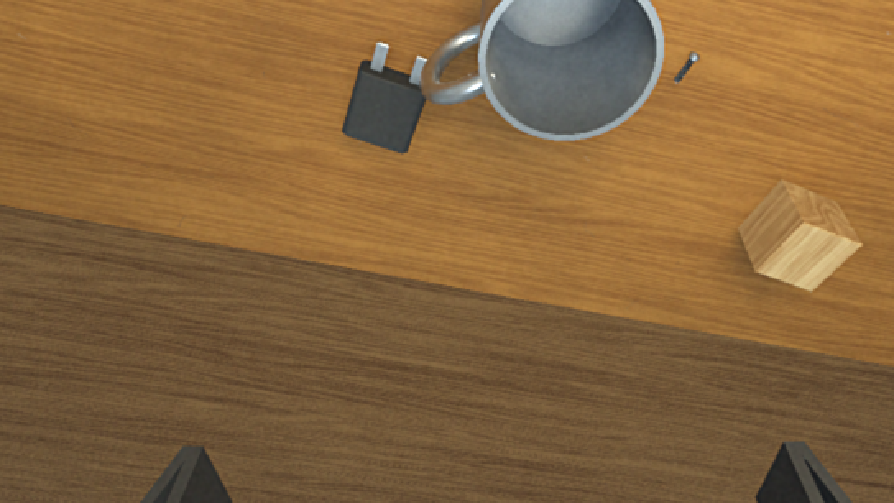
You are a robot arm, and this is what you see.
How far the fingers are from the surface at column 832, row 257? Report lengths in metres. Roughly is fine. Reply in plain English.

Close to 0.37 m.

How far should you strafe to line up with the bolt at column 687, row 66? Report lengths in metres. Roughly is fine. Reply in plain English.

Best guess: 0.11 m right.

I need the approach-axis distance from the fingertips to the bolt at column 687, row 66. Report lengths in metres. Roughly is fine. Reply in plain English.

Estimated 0.28 m.

